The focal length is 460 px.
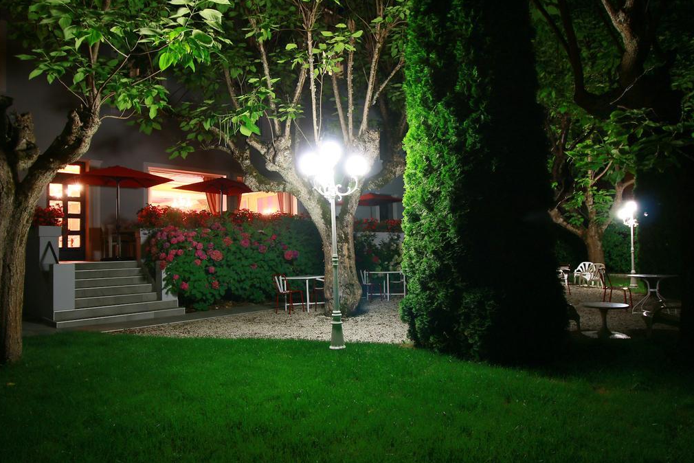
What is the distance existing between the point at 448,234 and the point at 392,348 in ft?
5.77

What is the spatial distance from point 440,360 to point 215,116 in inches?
230

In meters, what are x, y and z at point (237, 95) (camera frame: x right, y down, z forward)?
(-2.67, -3.33, 11.13)

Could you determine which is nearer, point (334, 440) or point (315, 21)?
point (334, 440)

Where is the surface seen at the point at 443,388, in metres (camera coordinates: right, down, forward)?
(0.91, 1.49, 4.31)

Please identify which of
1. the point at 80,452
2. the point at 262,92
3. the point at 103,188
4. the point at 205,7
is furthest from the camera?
the point at 103,188

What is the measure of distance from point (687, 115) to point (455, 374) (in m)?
5.06

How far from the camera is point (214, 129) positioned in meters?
9.63

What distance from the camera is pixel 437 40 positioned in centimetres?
558

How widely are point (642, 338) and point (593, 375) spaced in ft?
7.33

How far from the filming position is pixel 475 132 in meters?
5.21

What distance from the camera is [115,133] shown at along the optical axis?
12.7 metres

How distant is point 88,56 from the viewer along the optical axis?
32.8 ft

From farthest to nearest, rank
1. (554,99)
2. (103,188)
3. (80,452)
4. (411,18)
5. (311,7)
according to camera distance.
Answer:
(103,188), (554,99), (311,7), (411,18), (80,452)

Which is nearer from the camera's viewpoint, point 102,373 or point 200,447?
point 200,447

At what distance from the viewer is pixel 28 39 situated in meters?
7.69

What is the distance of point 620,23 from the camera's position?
493 cm

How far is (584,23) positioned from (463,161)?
5805mm

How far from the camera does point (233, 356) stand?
223 inches

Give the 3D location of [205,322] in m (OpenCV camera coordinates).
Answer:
(-2.75, 1.76, 8.82)

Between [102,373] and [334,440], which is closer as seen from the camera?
[334,440]

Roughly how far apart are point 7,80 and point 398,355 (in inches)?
452

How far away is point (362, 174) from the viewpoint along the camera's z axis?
926 centimetres
